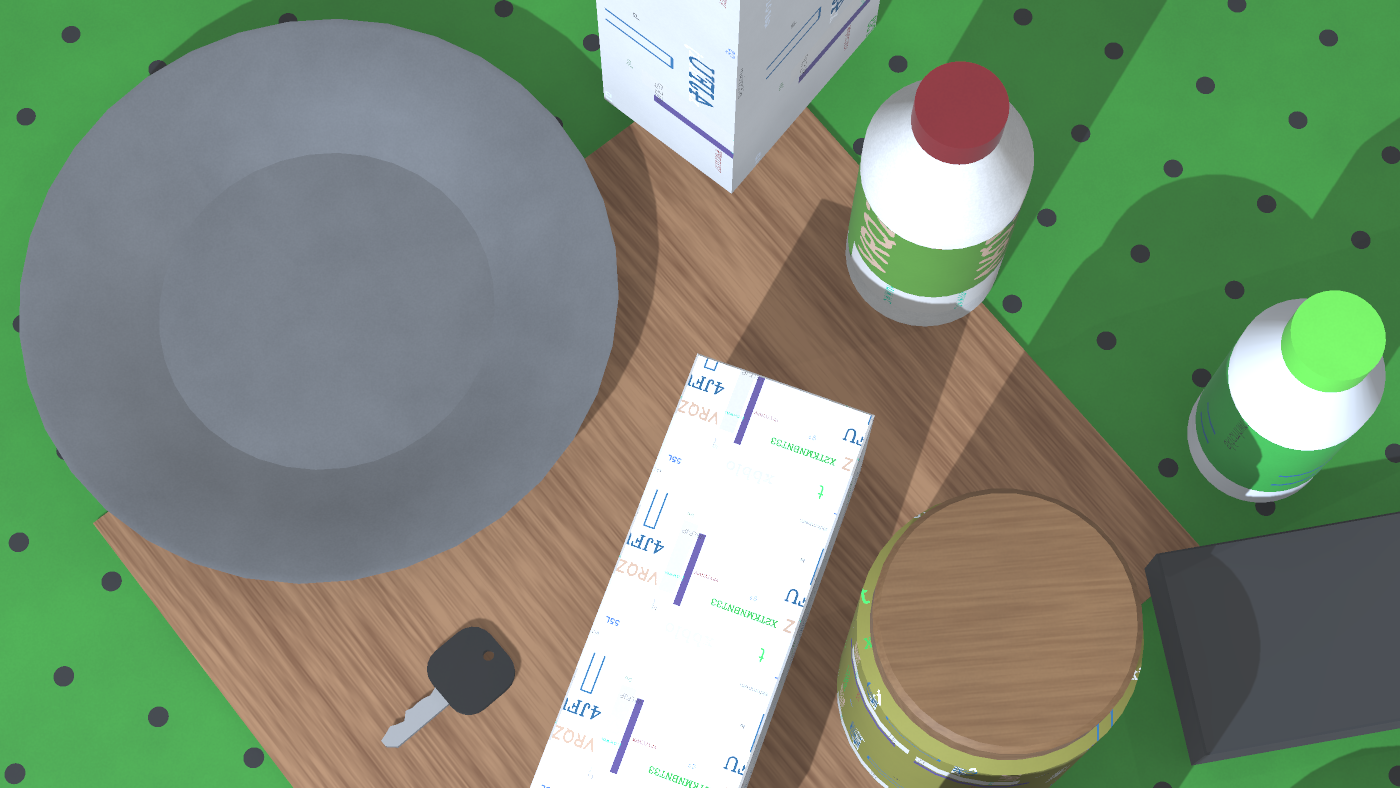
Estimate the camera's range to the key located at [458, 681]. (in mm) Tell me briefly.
Roughly 828 mm.
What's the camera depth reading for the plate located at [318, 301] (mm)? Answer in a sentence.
I'd say 868 mm.
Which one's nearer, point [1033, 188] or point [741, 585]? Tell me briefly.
Point [741, 585].
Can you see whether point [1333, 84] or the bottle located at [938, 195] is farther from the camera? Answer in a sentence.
Point [1333, 84], it's more distant.
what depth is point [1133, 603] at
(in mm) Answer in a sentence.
I'd estimate 709 mm.
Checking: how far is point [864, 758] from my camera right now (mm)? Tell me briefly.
Estimated at 804 mm.
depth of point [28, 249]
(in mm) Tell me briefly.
About 854 mm.
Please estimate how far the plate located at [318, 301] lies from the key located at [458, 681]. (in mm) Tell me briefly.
About 150 mm apart.
